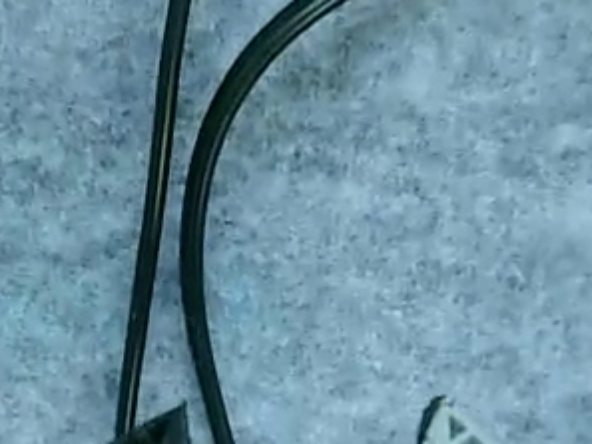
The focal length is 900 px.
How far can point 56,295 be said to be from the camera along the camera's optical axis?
0.152m

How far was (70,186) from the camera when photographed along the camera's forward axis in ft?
0.499

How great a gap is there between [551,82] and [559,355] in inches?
1.75

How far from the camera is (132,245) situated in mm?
152

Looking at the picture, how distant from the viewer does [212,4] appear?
0.151 metres

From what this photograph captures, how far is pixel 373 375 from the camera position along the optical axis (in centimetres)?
15.2

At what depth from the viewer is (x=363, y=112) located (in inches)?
5.96

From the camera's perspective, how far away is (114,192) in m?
0.152

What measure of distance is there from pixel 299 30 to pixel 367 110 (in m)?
0.019

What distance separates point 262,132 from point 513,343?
0.055 m

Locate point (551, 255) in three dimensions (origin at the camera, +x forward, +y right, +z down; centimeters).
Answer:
(15.2, 4.2, 0.6)

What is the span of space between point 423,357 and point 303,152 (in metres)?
0.040

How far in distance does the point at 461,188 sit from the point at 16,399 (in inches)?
3.31

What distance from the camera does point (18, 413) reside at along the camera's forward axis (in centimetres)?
15.3

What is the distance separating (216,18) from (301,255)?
0.041 m

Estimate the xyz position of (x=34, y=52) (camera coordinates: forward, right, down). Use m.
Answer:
(0.152, -0.044, -0.028)

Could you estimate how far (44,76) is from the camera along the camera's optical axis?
5.98 inches

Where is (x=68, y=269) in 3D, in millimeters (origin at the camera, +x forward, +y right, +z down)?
(152, -39, 8)
